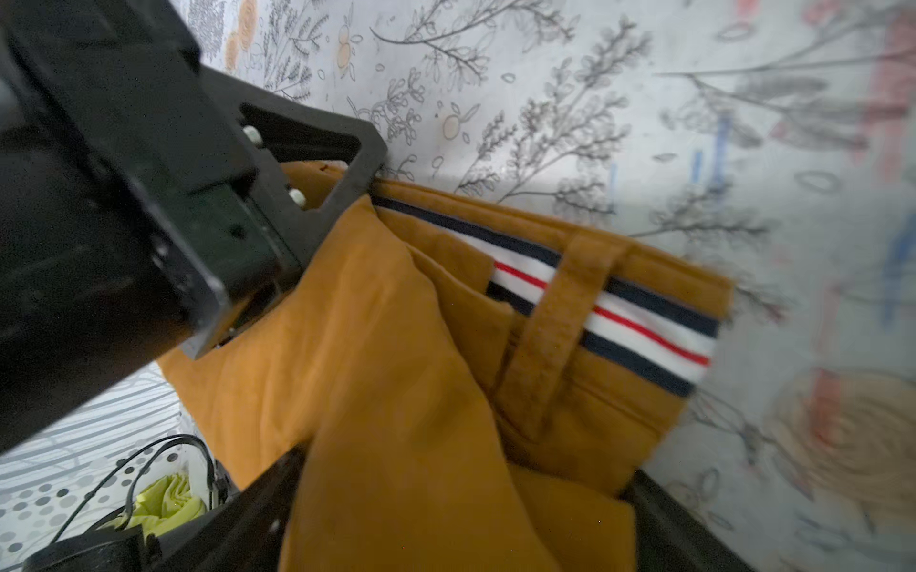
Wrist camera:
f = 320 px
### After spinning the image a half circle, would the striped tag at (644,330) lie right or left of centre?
left

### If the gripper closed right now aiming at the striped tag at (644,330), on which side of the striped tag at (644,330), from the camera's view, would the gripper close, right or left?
left

